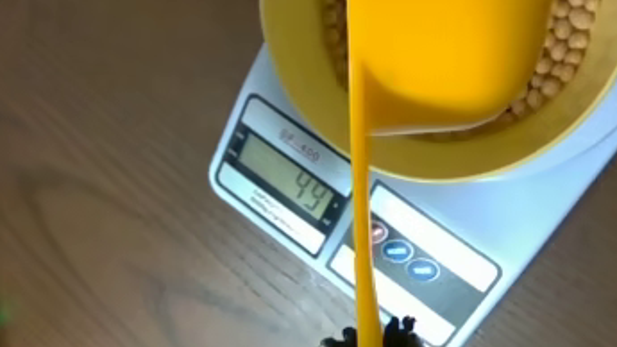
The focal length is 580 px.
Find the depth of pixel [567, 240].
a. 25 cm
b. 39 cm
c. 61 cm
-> a
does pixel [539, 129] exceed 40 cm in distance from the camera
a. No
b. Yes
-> a
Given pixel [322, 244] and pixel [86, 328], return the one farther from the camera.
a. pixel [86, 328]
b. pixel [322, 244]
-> a
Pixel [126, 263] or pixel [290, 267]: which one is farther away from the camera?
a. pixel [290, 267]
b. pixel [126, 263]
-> b
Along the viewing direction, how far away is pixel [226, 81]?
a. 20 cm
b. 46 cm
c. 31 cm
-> c
